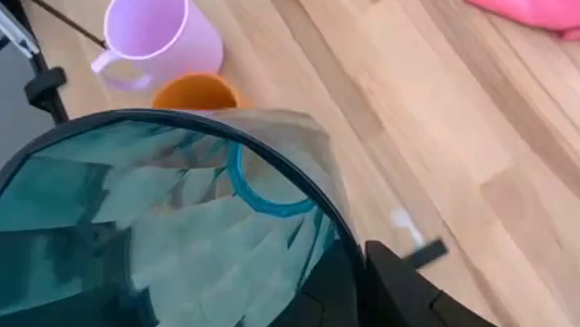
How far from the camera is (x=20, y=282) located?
0.409 feet

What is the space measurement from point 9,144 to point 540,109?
186.3cm

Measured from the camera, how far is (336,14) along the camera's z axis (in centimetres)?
49.1

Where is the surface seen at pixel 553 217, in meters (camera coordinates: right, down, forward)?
(0.259, 0.053, 0.371)

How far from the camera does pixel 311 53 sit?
48.8 centimetres

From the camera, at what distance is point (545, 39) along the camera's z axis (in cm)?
41.6

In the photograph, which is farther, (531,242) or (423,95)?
(423,95)

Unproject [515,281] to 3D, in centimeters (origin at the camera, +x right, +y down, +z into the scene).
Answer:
(21.9, 11.4, 36.6)

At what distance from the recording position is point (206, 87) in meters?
0.358

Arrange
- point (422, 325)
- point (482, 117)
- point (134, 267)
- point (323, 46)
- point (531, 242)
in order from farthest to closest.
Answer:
point (323, 46) > point (482, 117) > point (531, 242) > point (134, 267) > point (422, 325)

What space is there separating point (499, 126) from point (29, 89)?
1.977 feet

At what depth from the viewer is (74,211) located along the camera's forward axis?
0.135m

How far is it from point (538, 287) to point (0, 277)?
409 mm

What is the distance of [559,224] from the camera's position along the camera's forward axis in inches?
14.49

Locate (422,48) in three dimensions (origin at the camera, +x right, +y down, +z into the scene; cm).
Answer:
(15.0, -13.0, 45.2)

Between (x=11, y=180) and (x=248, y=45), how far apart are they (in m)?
0.366

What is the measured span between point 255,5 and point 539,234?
38.7 centimetres

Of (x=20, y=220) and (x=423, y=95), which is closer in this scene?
(x=20, y=220)

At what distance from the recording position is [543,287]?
35.8cm

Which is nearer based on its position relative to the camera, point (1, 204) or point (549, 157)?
point (1, 204)

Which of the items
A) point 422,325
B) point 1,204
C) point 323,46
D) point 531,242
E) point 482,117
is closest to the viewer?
point 422,325

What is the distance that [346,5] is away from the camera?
491 mm

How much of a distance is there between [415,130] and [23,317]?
0.384 meters
